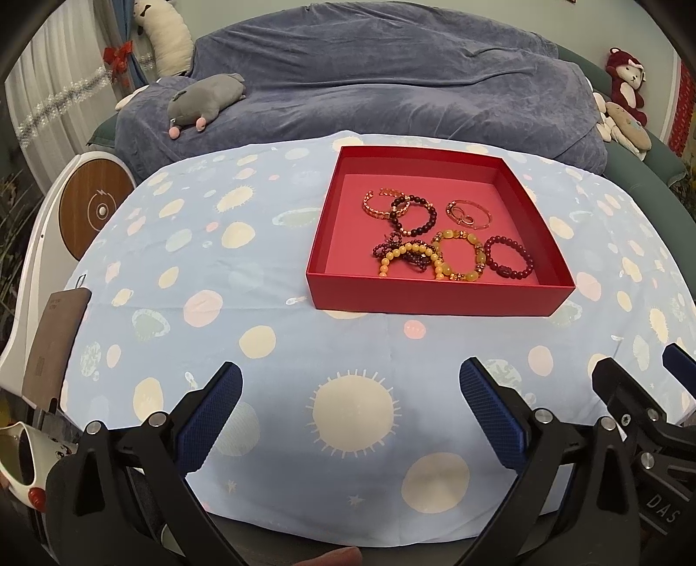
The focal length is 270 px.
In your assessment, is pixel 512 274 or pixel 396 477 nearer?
pixel 396 477

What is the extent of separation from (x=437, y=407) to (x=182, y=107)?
123.2 cm

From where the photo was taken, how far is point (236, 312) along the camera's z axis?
0.806ft

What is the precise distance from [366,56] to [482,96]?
56.2 centimetres

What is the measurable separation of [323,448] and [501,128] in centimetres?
107.3

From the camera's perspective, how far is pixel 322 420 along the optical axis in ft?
0.600

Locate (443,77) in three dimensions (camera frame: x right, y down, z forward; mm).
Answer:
(441, -961, 922)

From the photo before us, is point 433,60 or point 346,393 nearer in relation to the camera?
point 346,393

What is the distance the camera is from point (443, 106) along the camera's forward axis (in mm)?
769

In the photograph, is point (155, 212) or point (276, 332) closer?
point (276, 332)

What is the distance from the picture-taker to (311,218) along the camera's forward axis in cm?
32.4

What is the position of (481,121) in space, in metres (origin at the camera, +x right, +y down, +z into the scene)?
(0.480, -0.585, 0.754)

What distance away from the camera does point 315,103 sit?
0.826 metres

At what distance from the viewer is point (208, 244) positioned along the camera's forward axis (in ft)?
1.021

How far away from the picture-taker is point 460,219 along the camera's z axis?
0.307 m

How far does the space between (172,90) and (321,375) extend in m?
1.528

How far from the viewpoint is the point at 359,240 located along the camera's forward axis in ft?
0.963

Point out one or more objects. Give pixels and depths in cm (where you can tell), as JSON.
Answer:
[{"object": "shallow red box", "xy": [435, 293], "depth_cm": 20.4}, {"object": "brown card", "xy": [52, 344]}, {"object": "grey-blue throw", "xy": [370, 87], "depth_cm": 89.5}, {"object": "mug", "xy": [22, 457]}]
